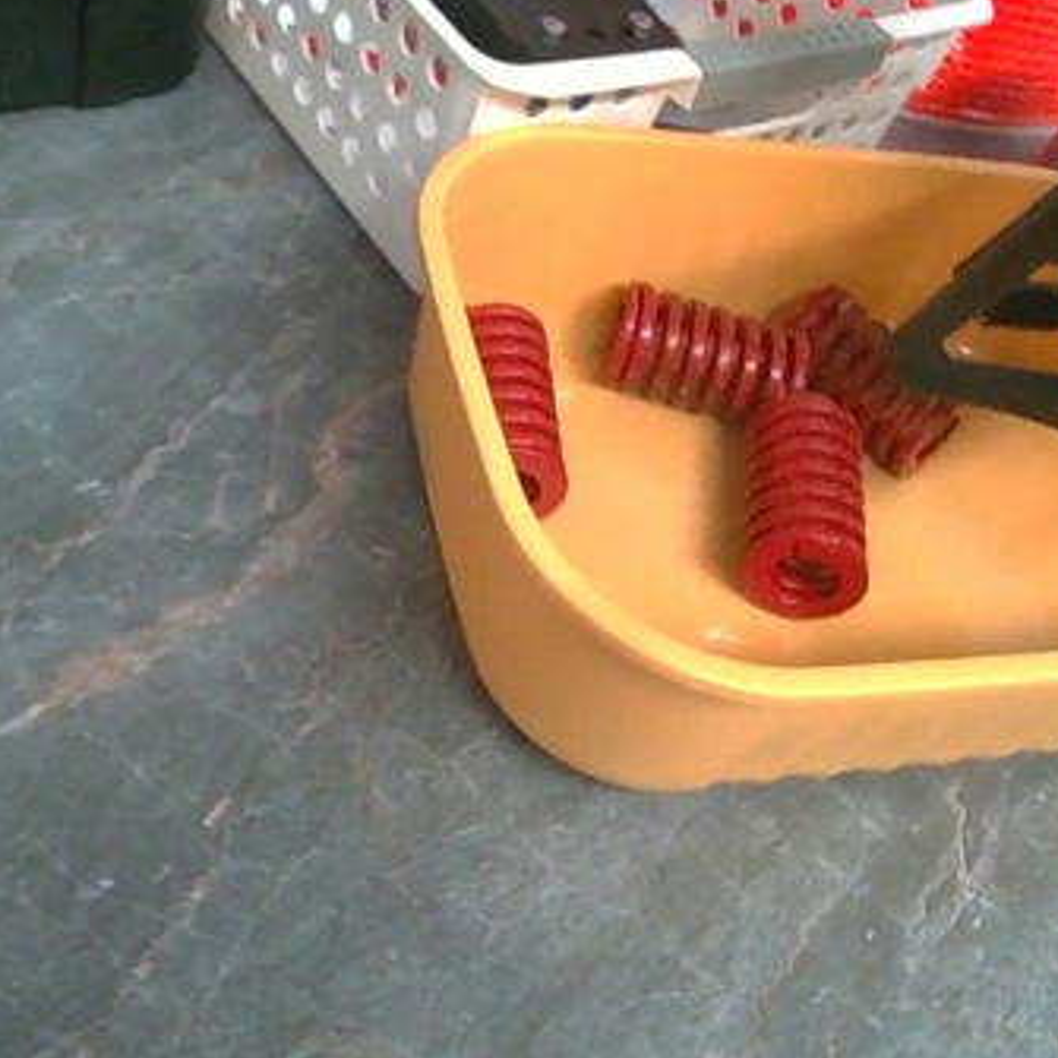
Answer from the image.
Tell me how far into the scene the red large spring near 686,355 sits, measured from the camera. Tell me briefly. Its depth is about 13.2 inches.
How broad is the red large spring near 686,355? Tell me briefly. Approximately 1.1 inches.
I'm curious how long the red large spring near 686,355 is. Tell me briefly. Around 2.0 inches long.
